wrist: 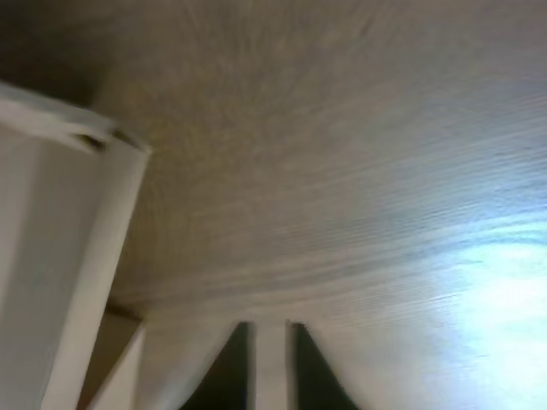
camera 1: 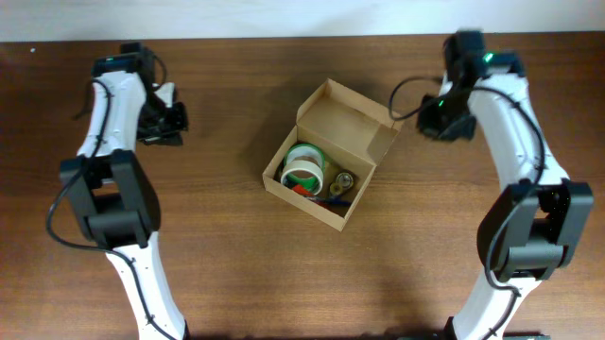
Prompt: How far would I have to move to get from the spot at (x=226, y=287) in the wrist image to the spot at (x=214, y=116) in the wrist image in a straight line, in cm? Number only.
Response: 10.1

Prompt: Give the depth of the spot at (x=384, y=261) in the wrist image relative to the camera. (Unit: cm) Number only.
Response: 21.0

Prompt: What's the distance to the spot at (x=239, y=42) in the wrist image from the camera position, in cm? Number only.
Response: 17.7

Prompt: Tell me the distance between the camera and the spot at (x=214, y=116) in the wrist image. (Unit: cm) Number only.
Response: 19.0

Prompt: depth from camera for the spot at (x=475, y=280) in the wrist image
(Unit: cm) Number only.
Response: 21.1

